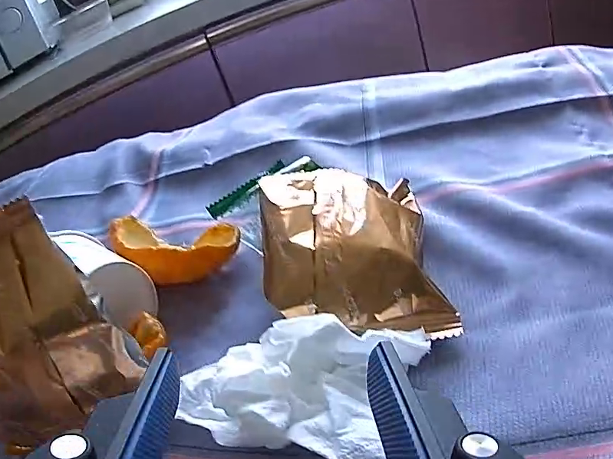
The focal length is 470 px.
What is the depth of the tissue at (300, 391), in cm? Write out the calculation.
True span ≈ 4.2 cm
Edge pixels: (292, 442), (313, 315)
Span in the image = sqrt((313 - 292)^2 + (442 - 315)^2) = 129 px
Depth = focal length * true span / span in the image = 470 * 4.2 / 129 = 15.3 cm
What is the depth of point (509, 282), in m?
0.18
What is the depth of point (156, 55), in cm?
62.6
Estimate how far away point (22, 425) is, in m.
0.16
